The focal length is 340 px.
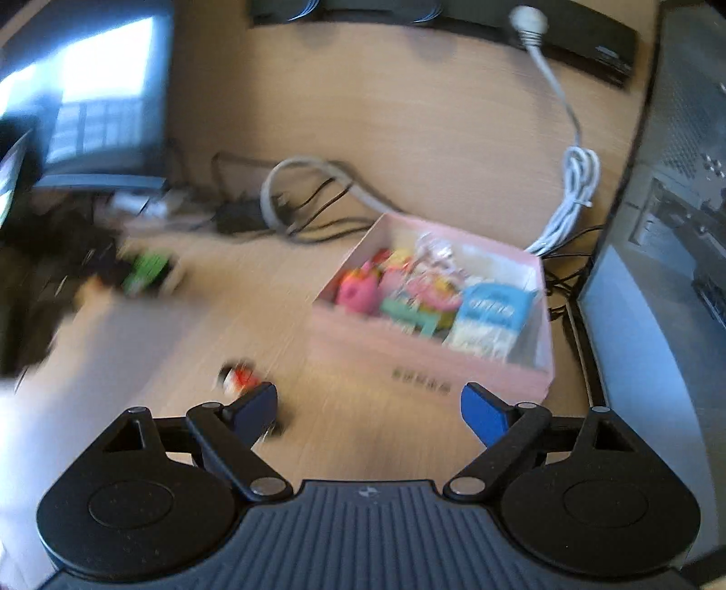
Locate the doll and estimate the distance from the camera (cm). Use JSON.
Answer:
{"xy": [149, 272], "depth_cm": 31.2}

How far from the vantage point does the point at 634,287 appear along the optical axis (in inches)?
9.39

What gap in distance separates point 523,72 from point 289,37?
0.972ft

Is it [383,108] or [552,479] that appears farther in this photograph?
[383,108]

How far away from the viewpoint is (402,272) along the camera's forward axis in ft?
1.18

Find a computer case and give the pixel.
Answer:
[672,227]

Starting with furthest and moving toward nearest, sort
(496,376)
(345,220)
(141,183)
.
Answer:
(345,220), (141,183), (496,376)

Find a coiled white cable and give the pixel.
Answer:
(576, 190)

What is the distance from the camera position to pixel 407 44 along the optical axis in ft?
1.01

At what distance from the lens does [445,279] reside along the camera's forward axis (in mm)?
337

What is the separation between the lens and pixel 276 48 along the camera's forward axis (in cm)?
33.9

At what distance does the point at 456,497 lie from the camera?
53 millimetres

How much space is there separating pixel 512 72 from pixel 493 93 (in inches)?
1.42

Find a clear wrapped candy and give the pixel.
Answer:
[435, 254]

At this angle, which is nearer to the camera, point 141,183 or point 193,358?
point 193,358

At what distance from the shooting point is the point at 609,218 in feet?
0.95

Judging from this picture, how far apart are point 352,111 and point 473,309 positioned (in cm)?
29.0

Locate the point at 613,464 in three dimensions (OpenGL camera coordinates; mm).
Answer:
(53, -34, -54)

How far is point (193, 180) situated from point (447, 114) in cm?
41.6

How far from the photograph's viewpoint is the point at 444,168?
0.39 meters

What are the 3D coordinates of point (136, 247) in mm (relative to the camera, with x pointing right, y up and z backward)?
(-347, 91, -409)

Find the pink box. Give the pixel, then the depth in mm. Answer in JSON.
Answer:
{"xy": [409, 358], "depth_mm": 247}
